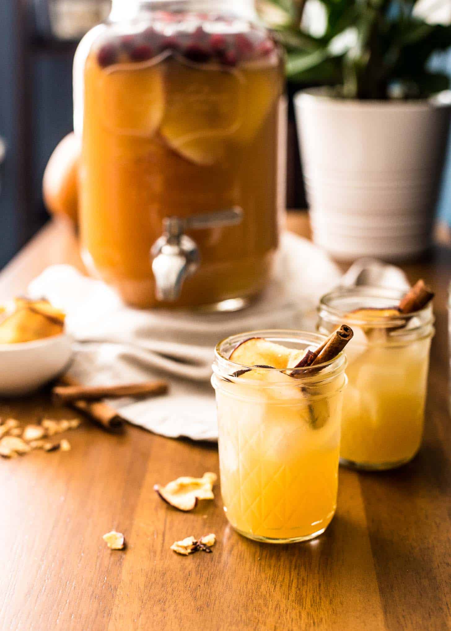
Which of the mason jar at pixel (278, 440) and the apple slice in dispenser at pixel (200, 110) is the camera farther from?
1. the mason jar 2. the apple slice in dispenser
2.

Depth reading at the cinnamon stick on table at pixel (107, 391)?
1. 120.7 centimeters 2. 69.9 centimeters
2.

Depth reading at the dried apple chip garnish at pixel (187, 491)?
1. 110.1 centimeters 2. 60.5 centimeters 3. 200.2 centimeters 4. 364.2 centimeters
2.

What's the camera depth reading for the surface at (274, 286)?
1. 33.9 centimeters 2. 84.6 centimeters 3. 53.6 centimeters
2.

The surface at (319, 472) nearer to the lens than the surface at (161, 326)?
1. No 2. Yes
2.

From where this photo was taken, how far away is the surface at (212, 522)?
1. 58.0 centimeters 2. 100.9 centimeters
1.

